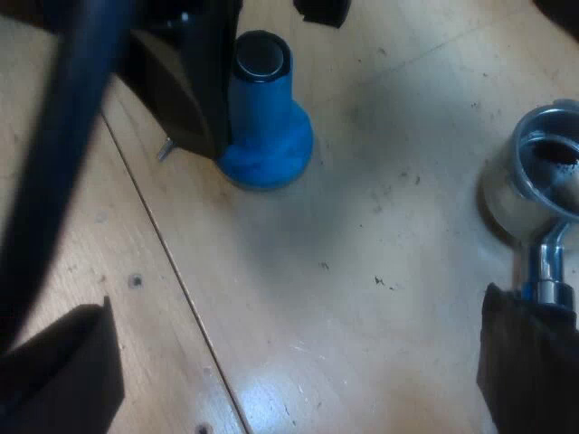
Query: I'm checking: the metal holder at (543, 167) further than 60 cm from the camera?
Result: No
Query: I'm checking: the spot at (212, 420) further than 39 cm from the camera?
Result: No
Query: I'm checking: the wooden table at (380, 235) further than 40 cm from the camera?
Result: No
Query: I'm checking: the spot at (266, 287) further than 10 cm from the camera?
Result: Yes
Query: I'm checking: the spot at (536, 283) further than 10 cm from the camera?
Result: Yes
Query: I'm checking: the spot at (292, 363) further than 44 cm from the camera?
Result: No
